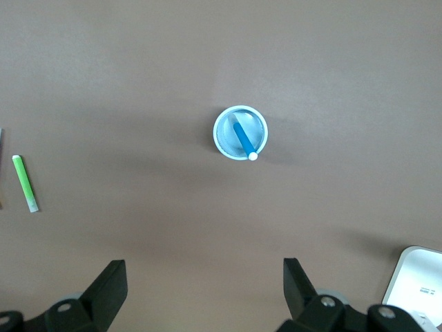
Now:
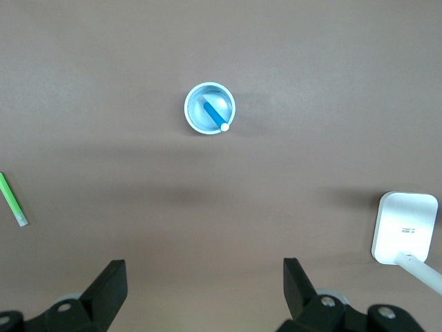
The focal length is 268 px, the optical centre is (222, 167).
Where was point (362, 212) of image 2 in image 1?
[380, 262]
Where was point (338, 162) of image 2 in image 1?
[364, 205]
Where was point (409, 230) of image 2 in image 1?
[429, 291]
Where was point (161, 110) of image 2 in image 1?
[189, 121]
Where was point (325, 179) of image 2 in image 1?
[347, 221]
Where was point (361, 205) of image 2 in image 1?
[380, 255]
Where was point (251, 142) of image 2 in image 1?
[276, 170]
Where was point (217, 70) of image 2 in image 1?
[253, 89]
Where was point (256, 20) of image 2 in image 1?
[304, 43]
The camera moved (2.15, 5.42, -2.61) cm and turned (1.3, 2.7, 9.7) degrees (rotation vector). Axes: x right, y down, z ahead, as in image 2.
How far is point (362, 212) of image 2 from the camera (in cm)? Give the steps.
In image 1: (380, 262)
Lens distortion: small
Without the rotation = (380, 262) rotated by (-1.3, -2.7, -9.7) degrees = (378, 240)
Shift in y = 240 − 212 = 28 px
Pixels from centre = 240 − 167 = 73 px
Depth = (focal length × move down − pixels from centre × move ahead) / shift = (268 × 5.42 − 73 × (-2.61)) / 28 = (1452.56 − (-190.53)) / 28 = 1643.09 / 28 = 58.7 cm
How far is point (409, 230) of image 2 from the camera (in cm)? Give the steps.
In image 1: (429, 291)
Lens distortion: small
Without the rotation = (429, 291) rotated by (-1.3, -2.7, -9.7) degrees = (429, 259)
Shift in y = 259 − 230 = 29 px
Pixels from centre = 259 − 167 = 92 px
Depth = (focal length × move down − pixels from centre × move ahead) / shift = (268 × 5.42 − 92 × (-2.61)) / 29 = (1452.56 − (-240.12)) / 29 = 1692.68 / 29 = 58.4 cm
